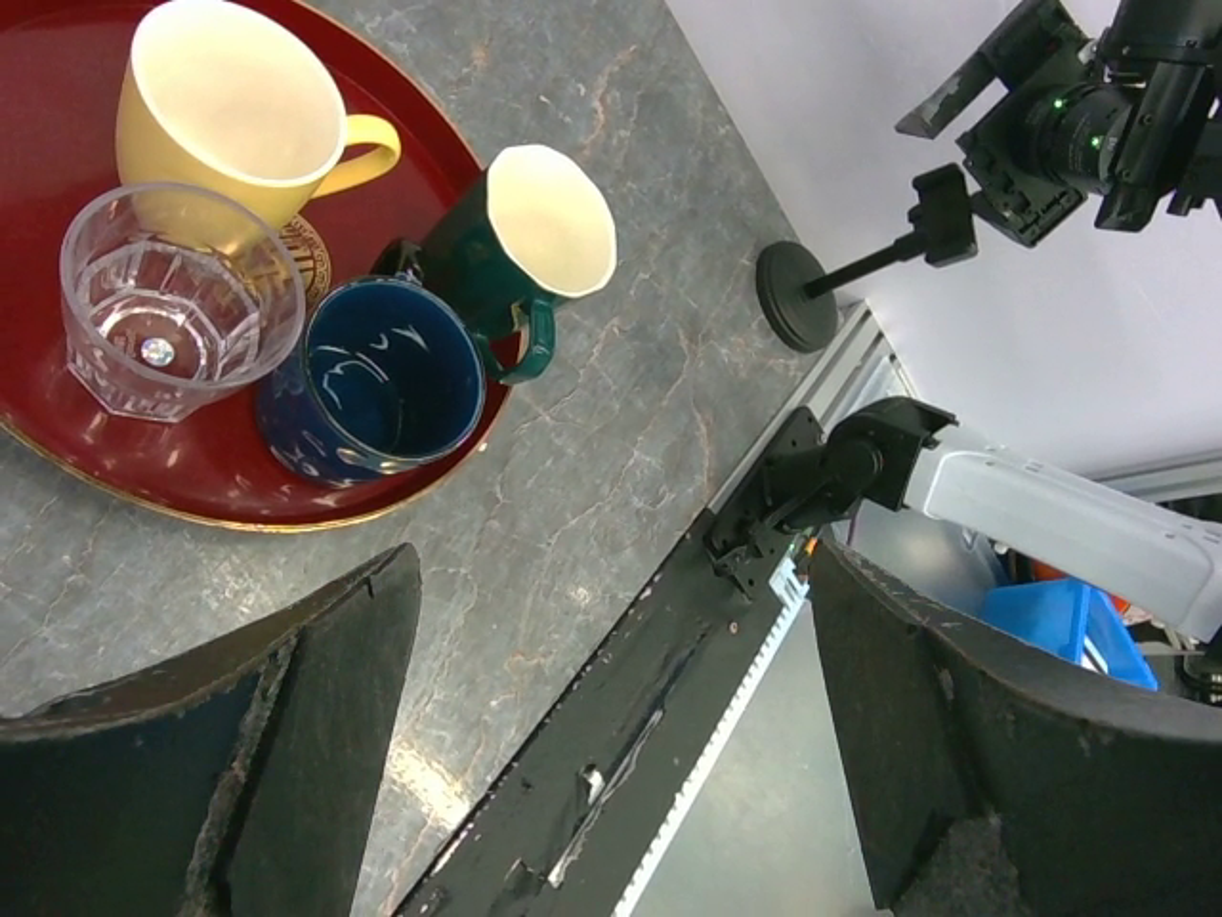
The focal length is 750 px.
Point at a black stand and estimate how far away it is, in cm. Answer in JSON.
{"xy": [795, 287], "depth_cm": 72.3}
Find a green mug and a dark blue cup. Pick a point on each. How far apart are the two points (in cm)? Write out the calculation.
Green mug: pixel (524, 247), depth ≈ 38.5 cm
Dark blue cup: pixel (375, 396), depth ≈ 41.2 cm
Gap in the image plane ≈ 11.3 cm
Depth gap = 41.2 - 38.5 = 2.7 cm
Straight-line distance = sqrt(gap in the image plane^2 + depth gap^2) = sqrt(11.3^2 + 2.7^2) = 11.6 cm
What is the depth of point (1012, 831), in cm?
7.1
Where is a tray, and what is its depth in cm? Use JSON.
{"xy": [205, 469], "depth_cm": 35.4}
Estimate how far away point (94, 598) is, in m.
0.319
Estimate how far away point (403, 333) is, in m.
0.381
